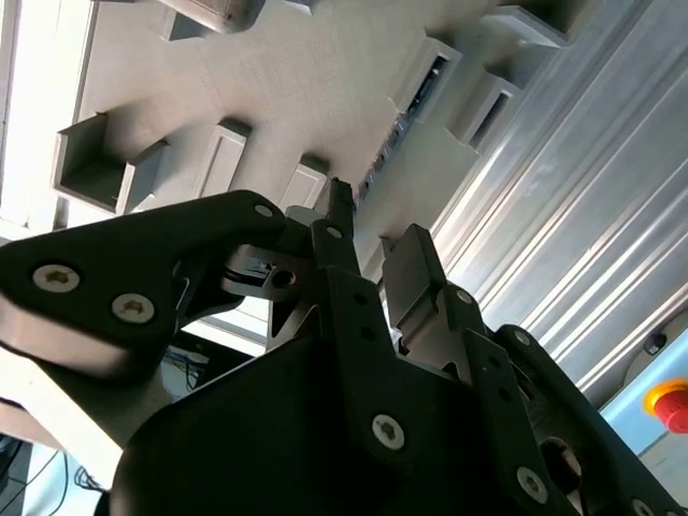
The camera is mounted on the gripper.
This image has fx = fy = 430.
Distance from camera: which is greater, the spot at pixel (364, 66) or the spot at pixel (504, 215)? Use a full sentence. Of the spot at pixel (364, 66) and the spot at pixel (504, 215), the one with the larger depth is the spot at pixel (504, 215).
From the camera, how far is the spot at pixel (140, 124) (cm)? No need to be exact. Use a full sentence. The estimated depth of the spot at pixel (140, 124) from the camera is 23 cm.
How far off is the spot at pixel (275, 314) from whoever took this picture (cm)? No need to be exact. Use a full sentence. Along the camera's viewing axis, the spot at pixel (275, 314) is 12 cm out.
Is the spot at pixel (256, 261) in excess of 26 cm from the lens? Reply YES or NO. NO
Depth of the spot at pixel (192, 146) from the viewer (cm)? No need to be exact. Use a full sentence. The estimated depth of the spot at pixel (192, 146) from the camera is 24 cm.
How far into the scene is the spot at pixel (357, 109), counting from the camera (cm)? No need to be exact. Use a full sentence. Relative to the camera, the spot at pixel (357, 109) sits at a depth of 23 cm.
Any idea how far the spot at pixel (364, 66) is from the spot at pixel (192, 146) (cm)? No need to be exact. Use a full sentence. As the crow flies, the spot at pixel (364, 66) to the spot at pixel (192, 146) is 10 cm.
